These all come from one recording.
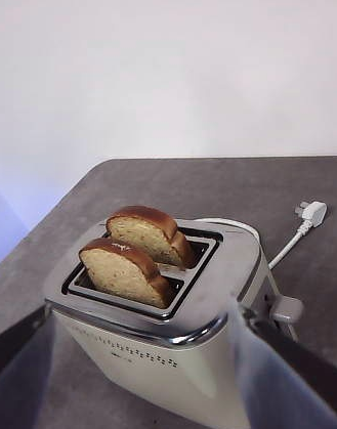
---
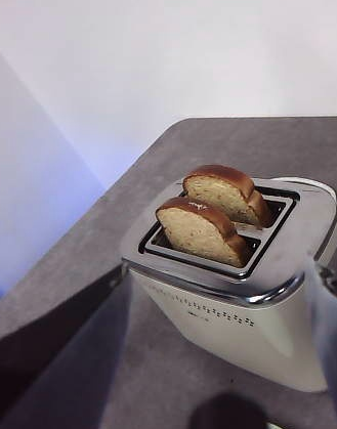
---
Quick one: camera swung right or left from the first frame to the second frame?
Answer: left
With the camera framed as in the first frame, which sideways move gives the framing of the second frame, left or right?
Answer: left
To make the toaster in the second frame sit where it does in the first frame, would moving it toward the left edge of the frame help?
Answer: yes
